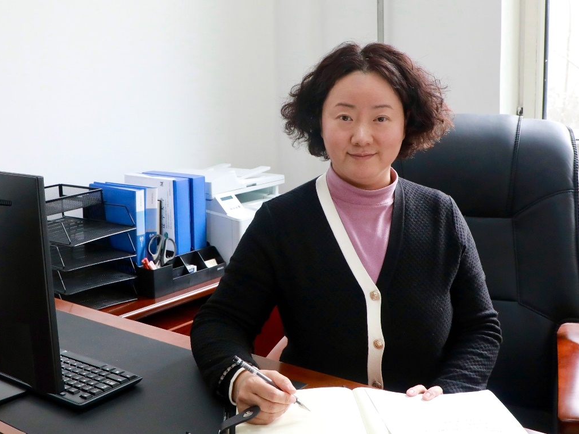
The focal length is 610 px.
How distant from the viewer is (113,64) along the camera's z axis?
2.04 meters

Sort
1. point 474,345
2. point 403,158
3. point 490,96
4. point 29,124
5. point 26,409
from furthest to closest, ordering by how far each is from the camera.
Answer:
point 490,96
point 29,124
point 403,158
point 474,345
point 26,409

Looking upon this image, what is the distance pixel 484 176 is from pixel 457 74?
91 centimetres

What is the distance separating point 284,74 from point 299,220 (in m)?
1.52

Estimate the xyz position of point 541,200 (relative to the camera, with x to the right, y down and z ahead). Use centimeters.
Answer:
(57, -4, 137)

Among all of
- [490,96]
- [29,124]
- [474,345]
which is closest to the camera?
[474,345]

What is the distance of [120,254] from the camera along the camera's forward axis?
1761mm

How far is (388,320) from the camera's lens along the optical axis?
1.17 m

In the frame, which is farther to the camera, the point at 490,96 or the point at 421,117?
the point at 490,96

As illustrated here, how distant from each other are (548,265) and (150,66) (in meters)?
1.48

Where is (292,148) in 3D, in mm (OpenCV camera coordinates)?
(15, -300, 2651)

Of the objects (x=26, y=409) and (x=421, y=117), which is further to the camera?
(x=421, y=117)

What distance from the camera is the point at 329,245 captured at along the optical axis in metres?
1.21

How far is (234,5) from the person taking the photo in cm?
243

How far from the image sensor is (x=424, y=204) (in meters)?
1.29

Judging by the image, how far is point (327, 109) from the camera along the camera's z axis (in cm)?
128

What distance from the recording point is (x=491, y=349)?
1.20 meters

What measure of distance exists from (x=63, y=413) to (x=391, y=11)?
1926 millimetres

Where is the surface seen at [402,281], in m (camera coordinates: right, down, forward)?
(0.22, 0.13, 1.19)

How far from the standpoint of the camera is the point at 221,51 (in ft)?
7.88

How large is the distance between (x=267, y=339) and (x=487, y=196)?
93 centimetres

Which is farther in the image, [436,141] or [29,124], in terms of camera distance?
[29,124]

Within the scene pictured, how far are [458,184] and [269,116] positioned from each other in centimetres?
136
